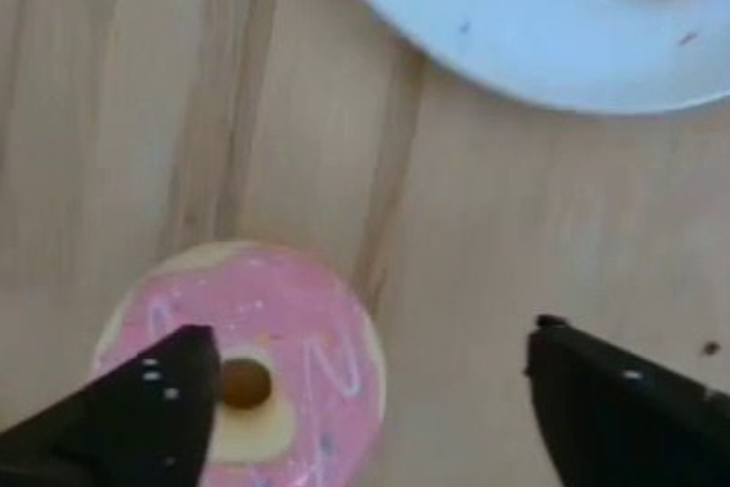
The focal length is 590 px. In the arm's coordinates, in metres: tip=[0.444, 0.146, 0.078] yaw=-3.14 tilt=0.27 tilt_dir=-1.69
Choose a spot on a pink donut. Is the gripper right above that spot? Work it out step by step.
Pink donut: pixel (246, 288)
Going straight down, the gripper lands at: (348, 287)
Gap right in the image ≈ -0.027 m
Gap up in the image ≈ 0.002 m
Image right, in the arm's axes = (cos(yaw), sin(yaw)) = (cos(-3.14), sin(-3.14)) = (-1.000, -0.002)
Image up, in the arm's axes = (-sin(yaw), cos(yaw)) = (0.002, -1.000)
Move = gap right * image right + gap up * image up = -0.027 * (-1.000, -0.002) + 0.002 * (0.002, -1.000) = (0.027, -0.002) m
New position = tip + move = (0.444, 0.146) + (0.027, -0.002) = (0.471, 0.144) m
Distance to move = sqrt(0.027^2 + (-0.002)^2) = 0.027 m
Lined up (within 0.02 m)? 0.027 >= 0.02, so no
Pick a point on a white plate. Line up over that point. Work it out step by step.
White plate: pixel (522, 11)
Going straight down, the gripper lands at: (348, 287)
Gap right in the image ≈ 0.048 m
Gap up in the image ≈ 0.076 m
Image right, in the arm's axes = (cos(yaw), sin(yaw)) = (cos(-3.14), sin(-3.14)) = (-1.000, -0.002)
Image up, in the arm's axes = (-sin(yaw), cos(yaw)) = (0.002, -1.000)
Move = gap right * image right + gap up * image up = 0.048 * (-1.000, -0.002) + 0.076 * (0.002, -1.000) = (-0.048, -0.076) m
New position = tip + move = (0.444, 0.146) + (-0.048, -0.076) = (0.396, 0.070) m
Distance to move = sqrt((-0.048)^2 + (-0.076)^2) = 0.090 m
Lined up before the move (within 0.02 m)? 0.090 >= 0.02, so no
